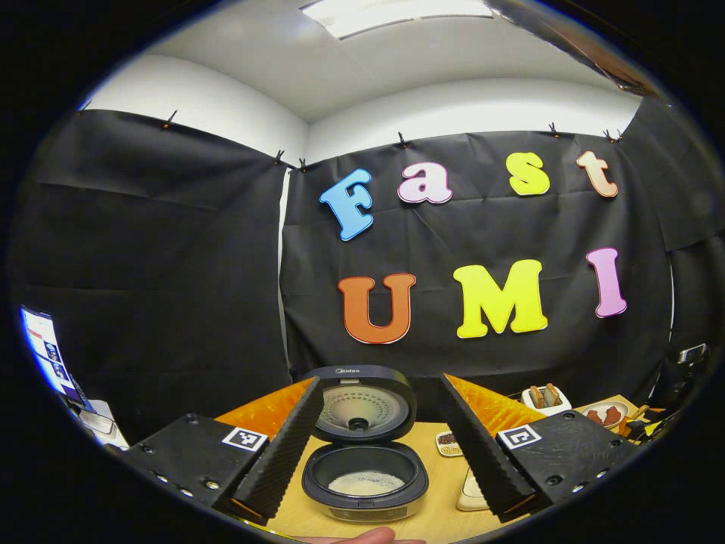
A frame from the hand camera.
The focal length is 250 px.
distance camera to the spot at pixel (559,196): 661 mm.
distance camera to the spot at pixel (224,215): 843 mm.
distance camera to the spot at pixel (436,314): 804 mm.
distance camera to the spot at pixel (581,295): 566 mm.
